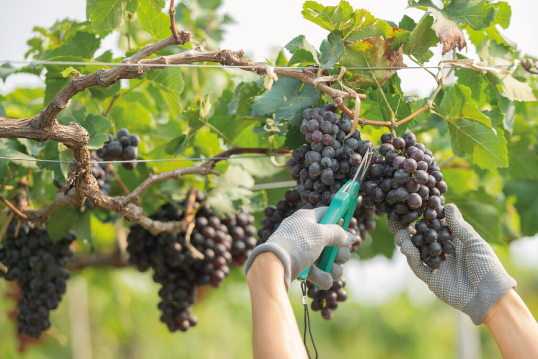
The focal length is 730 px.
Seen from the camera, the pruning shears lies at a depth of 33 inches.
The distance between the lens and the green leaf at (472, 130) is 37 inches.
The range from the camera to the gray knit glove at (462, 268) is 34 inches.
The surface at (48, 235) sits 45 inches from the camera.
Between the surface at (176, 251) and the surface at (435, 193), the lens is nearest to the surface at (435, 193).
Looking through the camera, the surface at (404, 202) is about 33 inches away.
From the green leaf at (472, 130) to the surface at (435, 193) it is 5 inches.
